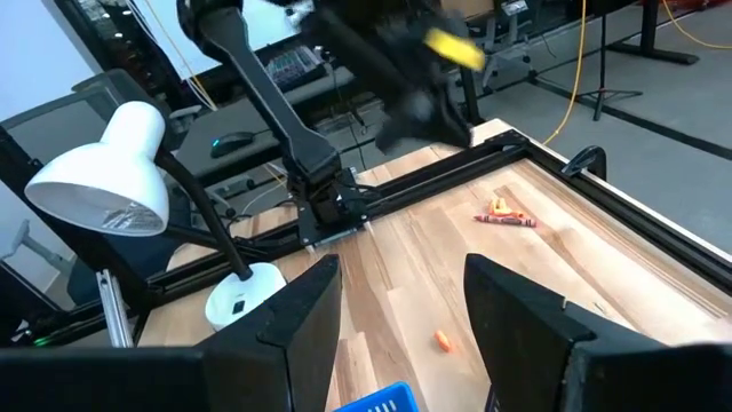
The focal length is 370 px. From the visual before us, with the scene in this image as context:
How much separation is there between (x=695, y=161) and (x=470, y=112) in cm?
138.8

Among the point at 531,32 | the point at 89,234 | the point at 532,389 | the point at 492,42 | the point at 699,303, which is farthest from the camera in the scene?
the point at 531,32

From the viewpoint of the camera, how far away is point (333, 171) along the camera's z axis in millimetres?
605

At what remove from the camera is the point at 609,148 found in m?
2.020

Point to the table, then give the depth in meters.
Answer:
(399, 309), 0.481 meters

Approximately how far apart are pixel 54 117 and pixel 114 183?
1.672 metres

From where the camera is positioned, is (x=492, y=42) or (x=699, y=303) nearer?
(x=699, y=303)

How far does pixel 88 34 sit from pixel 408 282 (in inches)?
139.63

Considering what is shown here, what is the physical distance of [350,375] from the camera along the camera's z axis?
1.396ft

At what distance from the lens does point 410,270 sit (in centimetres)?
53.1

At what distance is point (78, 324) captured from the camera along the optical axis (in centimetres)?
65.4

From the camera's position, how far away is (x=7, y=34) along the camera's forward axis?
7.905 ft

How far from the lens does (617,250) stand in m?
0.448

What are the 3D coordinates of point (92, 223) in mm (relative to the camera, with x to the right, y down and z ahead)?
(-333, 21, 434)

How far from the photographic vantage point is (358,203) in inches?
25.60

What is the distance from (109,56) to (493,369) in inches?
149.98

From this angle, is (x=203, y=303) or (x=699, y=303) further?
(x=203, y=303)

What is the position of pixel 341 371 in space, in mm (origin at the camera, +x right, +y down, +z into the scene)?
(-37, 195, 434)
